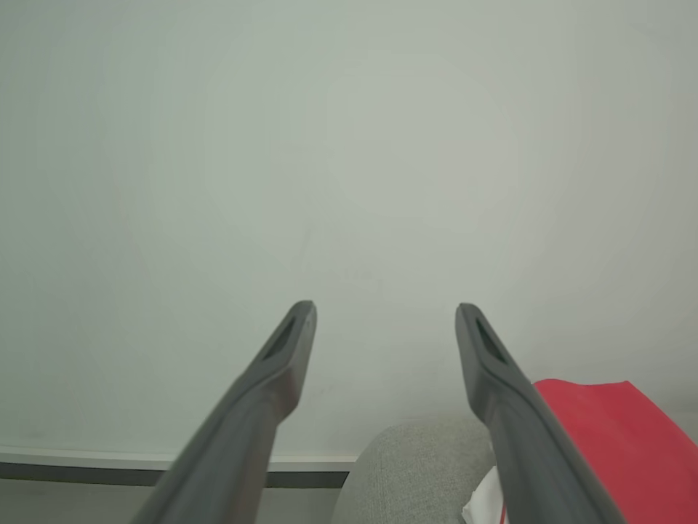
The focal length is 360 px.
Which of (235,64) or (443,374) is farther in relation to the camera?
(443,374)

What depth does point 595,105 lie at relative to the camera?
0.49 meters

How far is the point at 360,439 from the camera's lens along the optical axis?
639 mm

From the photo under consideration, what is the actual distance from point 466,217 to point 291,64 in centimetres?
31.7

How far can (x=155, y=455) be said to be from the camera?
62.8 cm

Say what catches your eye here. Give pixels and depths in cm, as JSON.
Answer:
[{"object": "pale wall", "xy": [391, 145], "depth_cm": 51.0}]

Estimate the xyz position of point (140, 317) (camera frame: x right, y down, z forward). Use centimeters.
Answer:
(-31.8, 8.6, 56.9)

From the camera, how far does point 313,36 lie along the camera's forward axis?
1.563ft

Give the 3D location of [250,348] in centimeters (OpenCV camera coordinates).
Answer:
(-16.0, 14.2, 58.6)

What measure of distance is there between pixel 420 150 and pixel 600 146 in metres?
0.28

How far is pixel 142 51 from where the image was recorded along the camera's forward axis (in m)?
0.48

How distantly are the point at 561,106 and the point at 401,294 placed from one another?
363mm

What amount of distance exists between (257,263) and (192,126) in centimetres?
20.0

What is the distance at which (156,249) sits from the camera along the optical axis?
544mm

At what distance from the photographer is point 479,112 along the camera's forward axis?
0.50 meters

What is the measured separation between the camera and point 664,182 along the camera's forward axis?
0.51m
